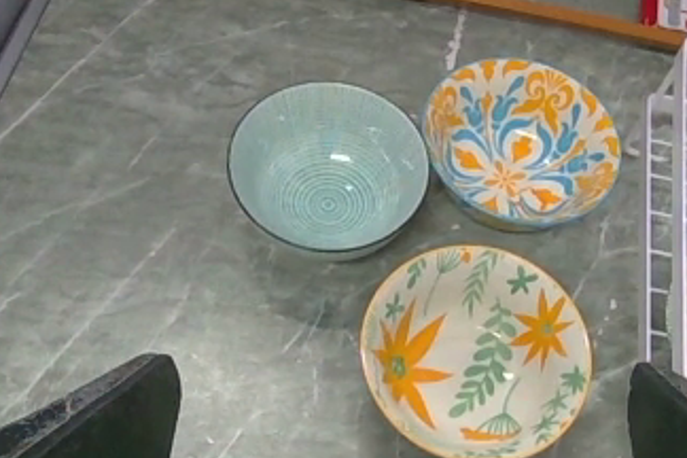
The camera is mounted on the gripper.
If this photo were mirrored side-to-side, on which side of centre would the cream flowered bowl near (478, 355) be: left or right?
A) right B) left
B
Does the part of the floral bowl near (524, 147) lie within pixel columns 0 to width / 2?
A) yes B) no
B
